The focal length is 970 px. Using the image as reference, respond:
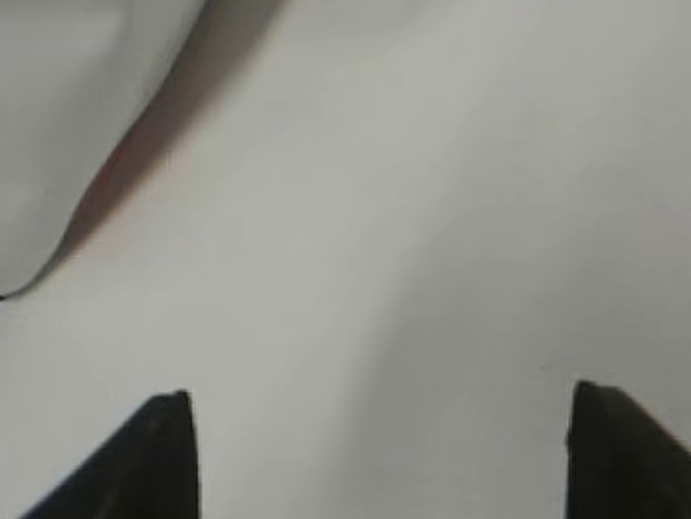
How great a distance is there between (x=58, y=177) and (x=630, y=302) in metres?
0.138

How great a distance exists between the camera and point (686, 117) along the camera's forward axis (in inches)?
9.82

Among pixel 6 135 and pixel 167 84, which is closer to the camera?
pixel 6 135

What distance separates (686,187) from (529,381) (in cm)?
6.5

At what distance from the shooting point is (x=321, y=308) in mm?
244

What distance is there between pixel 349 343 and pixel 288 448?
2.9 centimetres

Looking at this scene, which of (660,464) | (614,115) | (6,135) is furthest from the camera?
(614,115)

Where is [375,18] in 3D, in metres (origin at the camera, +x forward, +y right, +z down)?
(0.271, 0.008, -0.067)

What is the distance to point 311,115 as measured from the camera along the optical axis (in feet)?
0.863

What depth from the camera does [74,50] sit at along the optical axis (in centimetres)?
19.9

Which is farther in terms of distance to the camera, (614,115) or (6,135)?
(614,115)

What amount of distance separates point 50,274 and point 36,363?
0.024 m

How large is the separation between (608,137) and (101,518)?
0.633 ft

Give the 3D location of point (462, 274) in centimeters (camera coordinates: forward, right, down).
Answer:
(24.2, 2.9, 0.4)

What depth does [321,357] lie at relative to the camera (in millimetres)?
239

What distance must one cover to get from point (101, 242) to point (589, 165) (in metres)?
0.128

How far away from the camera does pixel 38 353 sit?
0.248 m

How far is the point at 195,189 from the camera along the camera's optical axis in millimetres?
260

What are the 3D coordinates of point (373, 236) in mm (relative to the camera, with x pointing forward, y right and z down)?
(249, 7, -6)

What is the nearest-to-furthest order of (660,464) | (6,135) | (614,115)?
(660,464) < (6,135) < (614,115)

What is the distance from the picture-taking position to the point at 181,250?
0.832ft

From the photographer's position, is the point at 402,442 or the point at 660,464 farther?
the point at 402,442

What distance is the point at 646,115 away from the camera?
0.251 m
